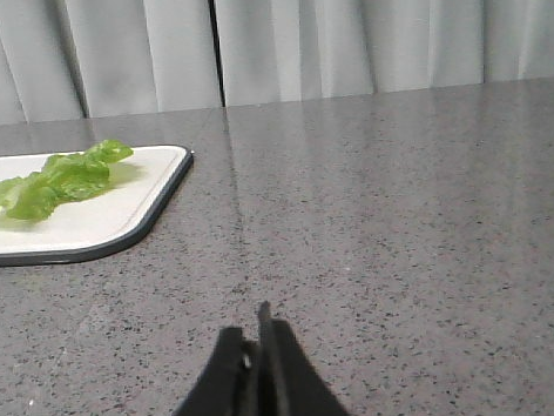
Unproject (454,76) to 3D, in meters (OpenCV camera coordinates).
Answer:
(0.225, -0.166, 0.751)

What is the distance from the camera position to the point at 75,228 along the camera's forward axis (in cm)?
41.7

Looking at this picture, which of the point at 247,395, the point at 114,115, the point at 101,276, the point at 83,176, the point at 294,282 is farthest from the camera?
the point at 114,115

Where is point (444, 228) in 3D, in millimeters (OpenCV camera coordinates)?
(108, 13, 382)

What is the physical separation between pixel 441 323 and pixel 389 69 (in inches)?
20.94

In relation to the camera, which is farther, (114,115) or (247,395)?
(114,115)

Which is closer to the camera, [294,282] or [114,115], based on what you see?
[294,282]

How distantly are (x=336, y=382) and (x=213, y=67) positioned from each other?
58.2 cm

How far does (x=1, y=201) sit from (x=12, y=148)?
0.904 feet

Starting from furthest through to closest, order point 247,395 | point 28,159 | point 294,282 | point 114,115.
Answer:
point 114,115, point 28,159, point 294,282, point 247,395

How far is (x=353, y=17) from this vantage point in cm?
71.8

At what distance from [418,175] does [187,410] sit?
1.373 feet

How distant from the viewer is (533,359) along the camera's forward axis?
0.846ft

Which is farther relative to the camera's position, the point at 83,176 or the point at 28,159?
the point at 28,159

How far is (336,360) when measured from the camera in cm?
26.7

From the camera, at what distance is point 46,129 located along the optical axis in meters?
0.751

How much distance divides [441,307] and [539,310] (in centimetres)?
4.5

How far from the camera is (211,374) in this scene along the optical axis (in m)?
0.091

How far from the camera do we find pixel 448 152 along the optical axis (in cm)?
52.2

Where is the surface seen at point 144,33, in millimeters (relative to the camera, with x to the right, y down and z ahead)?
(-174, -230, 758)

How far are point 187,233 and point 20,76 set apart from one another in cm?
49.6

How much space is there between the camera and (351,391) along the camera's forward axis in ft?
0.810

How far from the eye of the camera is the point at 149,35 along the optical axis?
0.748 meters
